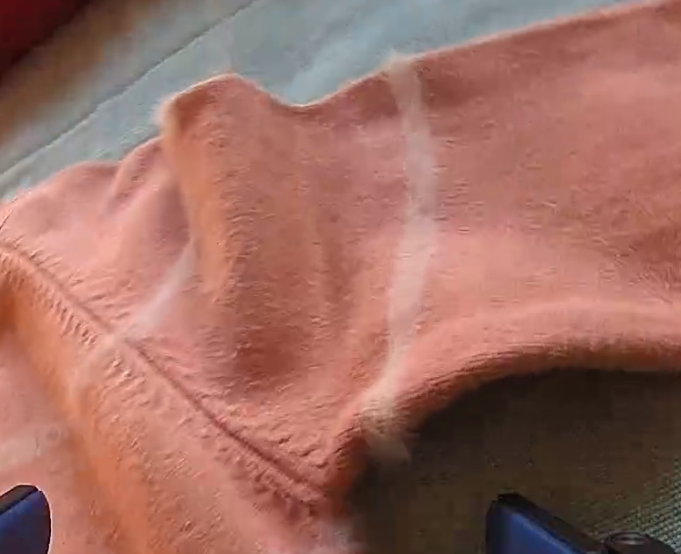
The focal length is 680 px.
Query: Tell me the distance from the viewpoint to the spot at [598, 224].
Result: 172 mm.
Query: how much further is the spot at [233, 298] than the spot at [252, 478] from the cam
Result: 41 mm.
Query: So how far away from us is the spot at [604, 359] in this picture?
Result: 145 mm.
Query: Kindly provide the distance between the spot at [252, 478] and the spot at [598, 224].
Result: 114 mm.
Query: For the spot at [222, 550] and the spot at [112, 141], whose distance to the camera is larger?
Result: The spot at [112, 141].
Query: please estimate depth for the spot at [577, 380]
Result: 158 mm.
